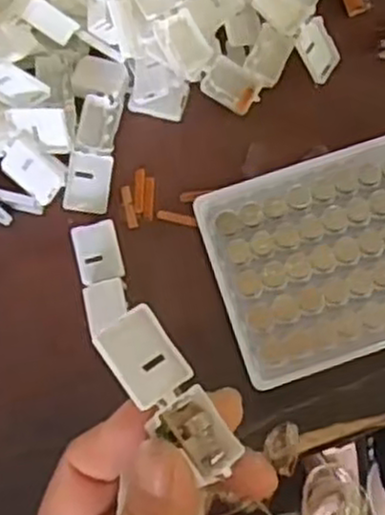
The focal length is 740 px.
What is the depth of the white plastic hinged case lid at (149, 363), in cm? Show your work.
Opposite edges: (116, 319), (170, 397)
True size ≈ 2.9 cm
Size in the image = sqrt((170 - 116)^2 + (397 - 319)^2) = 95 px
Distance from the camera = focal length * true size / size in the image = 740 * 2.9 / 95 = 22.6 cm
